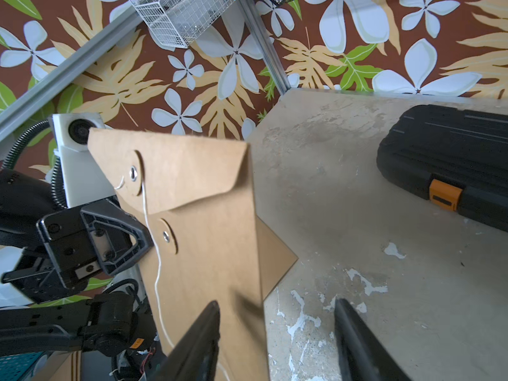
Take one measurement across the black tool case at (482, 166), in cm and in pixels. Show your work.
Physical size ≈ 15.6 cm
Opposite edges: (475, 220), (490, 113)
Size in pixels = √((490 − 475)² + (220 − 113)²) = 108 px
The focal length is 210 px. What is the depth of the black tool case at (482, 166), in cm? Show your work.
Distance = focal length × physical size / size in pixels = 210 × 15.6 / 108 = 30.3 cm
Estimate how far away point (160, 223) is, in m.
0.140
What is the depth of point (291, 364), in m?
0.333
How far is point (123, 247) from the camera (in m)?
0.203
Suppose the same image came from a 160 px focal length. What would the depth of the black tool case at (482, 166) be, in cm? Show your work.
Distance = focal length × physical size / size in pixels = 160 × 15.6 / 108 = 23.1 cm
